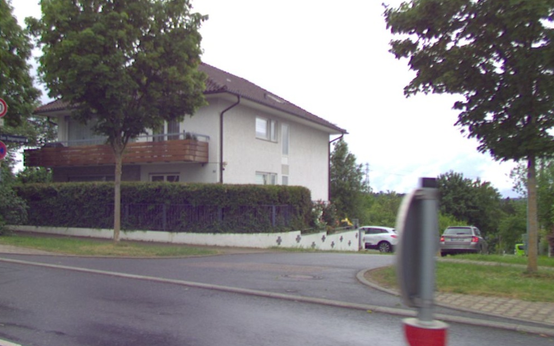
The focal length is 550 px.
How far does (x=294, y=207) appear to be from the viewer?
21.7 metres

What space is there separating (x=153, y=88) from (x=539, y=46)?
11256mm

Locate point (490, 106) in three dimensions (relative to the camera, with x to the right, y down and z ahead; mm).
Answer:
(4045, -1241, 11415)

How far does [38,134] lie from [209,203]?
1620 cm

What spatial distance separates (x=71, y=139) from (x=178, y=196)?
12396 millimetres

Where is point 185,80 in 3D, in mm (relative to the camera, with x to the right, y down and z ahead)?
(-2609, -2547, 15513)

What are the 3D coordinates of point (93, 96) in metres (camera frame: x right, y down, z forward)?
(-4.90, -1.98, 14.24)

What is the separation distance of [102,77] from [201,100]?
136 inches

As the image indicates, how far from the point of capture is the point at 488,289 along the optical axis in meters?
8.28

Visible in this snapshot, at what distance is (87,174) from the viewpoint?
89.7 feet

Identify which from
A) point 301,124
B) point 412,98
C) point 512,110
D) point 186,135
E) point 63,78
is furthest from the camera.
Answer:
point 301,124

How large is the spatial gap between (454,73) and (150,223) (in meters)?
12.6

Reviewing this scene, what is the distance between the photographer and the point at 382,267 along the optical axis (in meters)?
12.6

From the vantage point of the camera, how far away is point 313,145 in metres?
35.8

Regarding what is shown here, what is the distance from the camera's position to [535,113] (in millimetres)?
10956

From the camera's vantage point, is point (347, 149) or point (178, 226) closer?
point (178, 226)

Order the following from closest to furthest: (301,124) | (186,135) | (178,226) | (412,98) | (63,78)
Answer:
(412,98) < (63,78) < (178,226) < (186,135) < (301,124)

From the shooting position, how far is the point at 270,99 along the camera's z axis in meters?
33.4

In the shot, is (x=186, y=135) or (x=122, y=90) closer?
(x=122, y=90)

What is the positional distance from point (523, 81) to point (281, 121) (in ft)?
68.4

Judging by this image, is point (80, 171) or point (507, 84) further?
point (80, 171)

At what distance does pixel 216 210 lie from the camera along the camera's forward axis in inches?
762

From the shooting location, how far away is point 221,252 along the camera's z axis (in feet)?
53.7
